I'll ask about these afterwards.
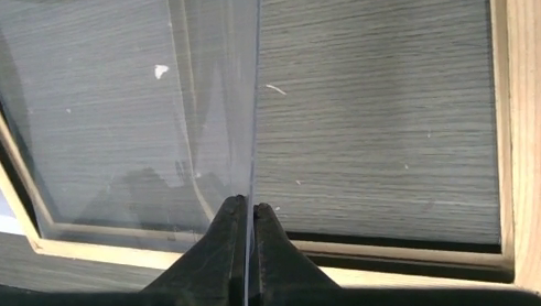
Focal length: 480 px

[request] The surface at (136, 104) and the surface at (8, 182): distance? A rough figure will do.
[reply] 15 cm
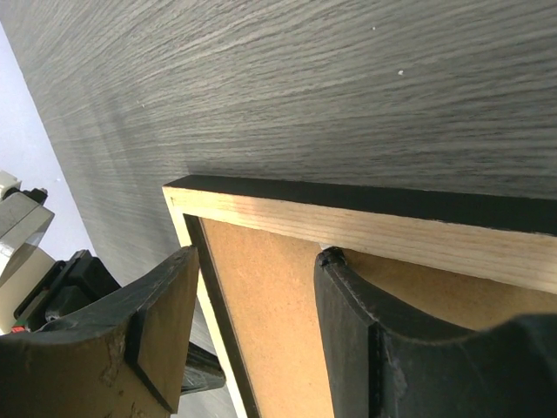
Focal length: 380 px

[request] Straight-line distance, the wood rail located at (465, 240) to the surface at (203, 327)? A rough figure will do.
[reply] 25 cm
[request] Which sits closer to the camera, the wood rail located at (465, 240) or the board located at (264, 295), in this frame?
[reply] The wood rail
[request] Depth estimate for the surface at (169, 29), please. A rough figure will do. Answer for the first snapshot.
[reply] 24 cm
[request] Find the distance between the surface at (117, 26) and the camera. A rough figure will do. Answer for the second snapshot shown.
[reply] 22 cm
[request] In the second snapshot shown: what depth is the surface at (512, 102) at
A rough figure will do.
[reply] 9 cm
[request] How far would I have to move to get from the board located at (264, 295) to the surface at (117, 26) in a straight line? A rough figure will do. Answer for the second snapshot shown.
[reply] 18 cm
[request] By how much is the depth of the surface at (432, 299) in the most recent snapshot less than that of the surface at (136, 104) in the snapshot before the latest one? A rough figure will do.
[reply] 14 cm
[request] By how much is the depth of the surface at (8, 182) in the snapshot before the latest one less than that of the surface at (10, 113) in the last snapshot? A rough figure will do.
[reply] 13 cm
